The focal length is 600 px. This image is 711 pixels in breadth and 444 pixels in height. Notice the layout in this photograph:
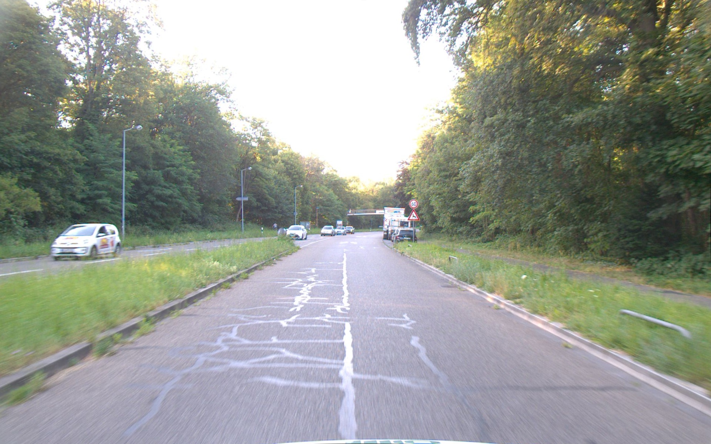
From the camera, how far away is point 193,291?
40.1ft

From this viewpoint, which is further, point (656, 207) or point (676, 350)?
point (656, 207)

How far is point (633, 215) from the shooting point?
19.2m

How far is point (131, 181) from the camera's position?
151 ft

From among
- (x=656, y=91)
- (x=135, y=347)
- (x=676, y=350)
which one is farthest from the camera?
(x=656, y=91)

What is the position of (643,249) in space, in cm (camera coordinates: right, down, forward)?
(894, 93, 1891)

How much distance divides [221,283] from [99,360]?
7867mm

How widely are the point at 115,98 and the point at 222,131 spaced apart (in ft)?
70.9

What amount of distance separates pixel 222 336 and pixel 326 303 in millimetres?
4029

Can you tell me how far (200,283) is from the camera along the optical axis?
13.4 m

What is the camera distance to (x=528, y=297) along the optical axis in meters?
11.5

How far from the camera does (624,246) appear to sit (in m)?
19.5

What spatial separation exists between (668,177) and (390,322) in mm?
10749

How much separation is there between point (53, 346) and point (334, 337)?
11.4ft

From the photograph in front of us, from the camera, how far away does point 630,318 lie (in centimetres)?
721

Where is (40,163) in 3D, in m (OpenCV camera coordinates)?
(-19.10, -3.13, 35.62)

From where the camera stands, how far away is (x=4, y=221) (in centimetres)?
3306

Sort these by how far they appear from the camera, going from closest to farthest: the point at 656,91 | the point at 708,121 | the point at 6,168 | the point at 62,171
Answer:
the point at 708,121 → the point at 656,91 → the point at 6,168 → the point at 62,171

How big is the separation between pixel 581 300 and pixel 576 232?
16.5 m

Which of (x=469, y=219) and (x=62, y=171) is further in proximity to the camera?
(x=469, y=219)

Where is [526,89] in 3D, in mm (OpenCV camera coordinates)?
(5158, -3846, 18697)

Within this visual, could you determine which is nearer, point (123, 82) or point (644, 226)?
point (644, 226)

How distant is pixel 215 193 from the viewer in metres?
69.0
